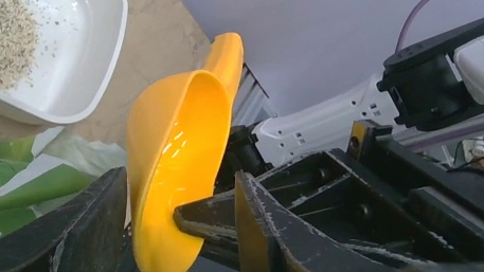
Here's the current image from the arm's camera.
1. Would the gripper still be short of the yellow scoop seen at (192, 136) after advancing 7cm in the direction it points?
Nope.
